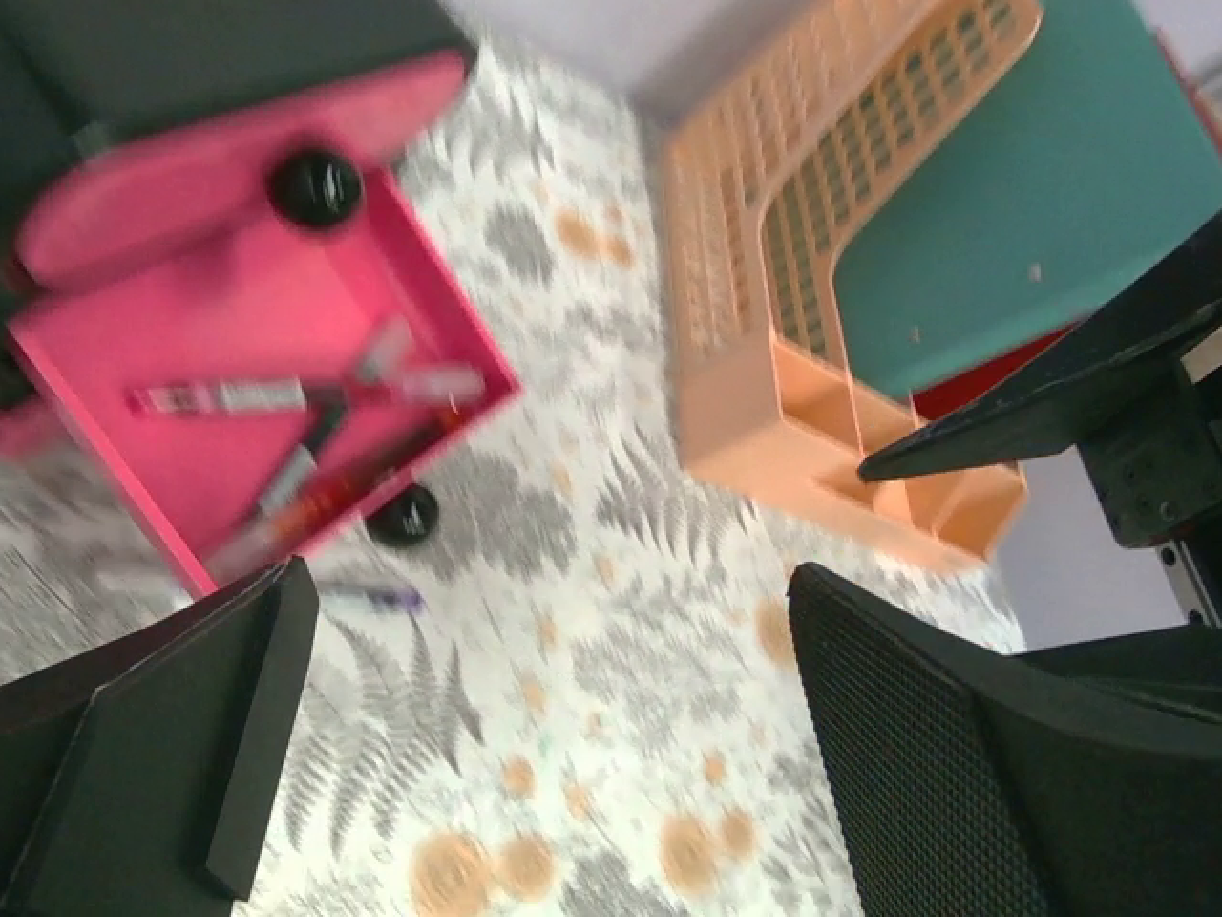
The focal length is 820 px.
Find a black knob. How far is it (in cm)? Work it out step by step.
Pixel: (314, 182)
Opposite edges: (268, 189), (361, 189)
Span in the image = 361 - 268 = 93 px
Real span: about 2.9 cm
Depth = focal length * real span / span in the image = 820 * 2.9 / 93 = 25.6 cm
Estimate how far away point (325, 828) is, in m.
0.337
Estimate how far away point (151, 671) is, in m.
0.091
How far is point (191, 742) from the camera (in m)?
0.100
